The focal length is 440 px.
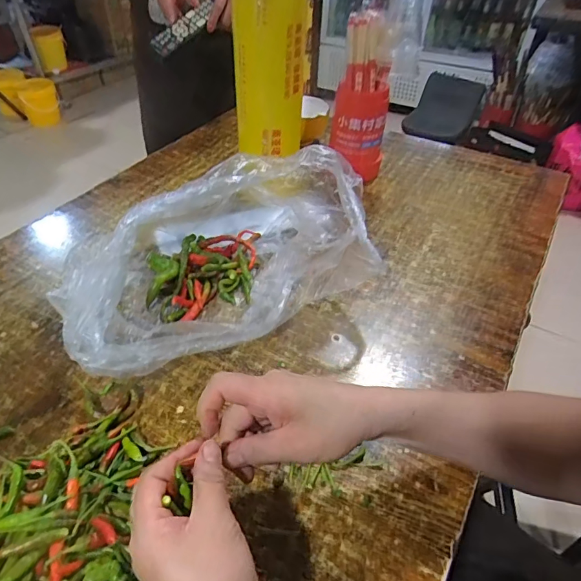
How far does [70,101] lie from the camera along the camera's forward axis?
2263 mm

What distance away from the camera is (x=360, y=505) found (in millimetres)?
381

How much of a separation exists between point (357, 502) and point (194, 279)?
1.049 ft

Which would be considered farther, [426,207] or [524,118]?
[524,118]

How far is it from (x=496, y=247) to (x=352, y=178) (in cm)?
27.8

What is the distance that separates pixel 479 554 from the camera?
1.700 ft

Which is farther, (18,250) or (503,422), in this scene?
(18,250)

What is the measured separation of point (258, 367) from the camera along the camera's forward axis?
483 millimetres

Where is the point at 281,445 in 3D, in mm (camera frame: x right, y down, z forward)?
(-7, 112, 314)

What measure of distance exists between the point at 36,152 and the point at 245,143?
2.016 metres

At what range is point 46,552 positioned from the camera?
0.325 meters

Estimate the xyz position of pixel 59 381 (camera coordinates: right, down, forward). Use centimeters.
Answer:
(-24.8, 9.8, 45.6)

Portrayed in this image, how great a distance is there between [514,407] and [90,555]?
35.7 centimetres

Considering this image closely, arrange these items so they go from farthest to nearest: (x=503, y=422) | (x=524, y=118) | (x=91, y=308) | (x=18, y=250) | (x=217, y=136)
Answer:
1. (x=524, y=118)
2. (x=217, y=136)
3. (x=18, y=250)
4. (x=91, y=308)
5. (x=503, y=422)

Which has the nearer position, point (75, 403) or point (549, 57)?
point (75, 403)

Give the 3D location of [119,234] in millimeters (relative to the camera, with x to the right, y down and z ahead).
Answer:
(-165, -53, 419)

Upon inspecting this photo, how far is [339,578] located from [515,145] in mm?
1573

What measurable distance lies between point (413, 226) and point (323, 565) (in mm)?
486

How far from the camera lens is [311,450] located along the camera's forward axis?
0.313 metres

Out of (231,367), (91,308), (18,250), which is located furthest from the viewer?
(18,250)

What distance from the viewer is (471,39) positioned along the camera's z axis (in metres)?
1.834

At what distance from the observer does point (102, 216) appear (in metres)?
0.683

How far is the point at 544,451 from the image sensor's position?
348 mm
